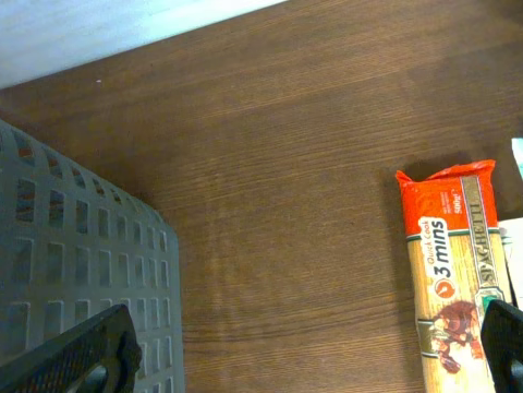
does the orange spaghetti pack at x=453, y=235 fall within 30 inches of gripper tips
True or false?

True.

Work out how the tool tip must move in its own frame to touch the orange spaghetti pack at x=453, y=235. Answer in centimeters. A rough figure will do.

13 centimeters to the right; 10 centimeters down; 20 centimeters forward.

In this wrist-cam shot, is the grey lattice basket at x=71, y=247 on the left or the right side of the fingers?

Left.

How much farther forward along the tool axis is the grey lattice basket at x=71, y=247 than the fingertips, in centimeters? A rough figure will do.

12 centimeters.

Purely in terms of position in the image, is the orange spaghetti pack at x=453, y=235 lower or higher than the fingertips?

Higher.

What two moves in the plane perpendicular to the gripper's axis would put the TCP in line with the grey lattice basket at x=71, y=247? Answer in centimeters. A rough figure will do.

16 centimeters to the left; 6 centimeters down.

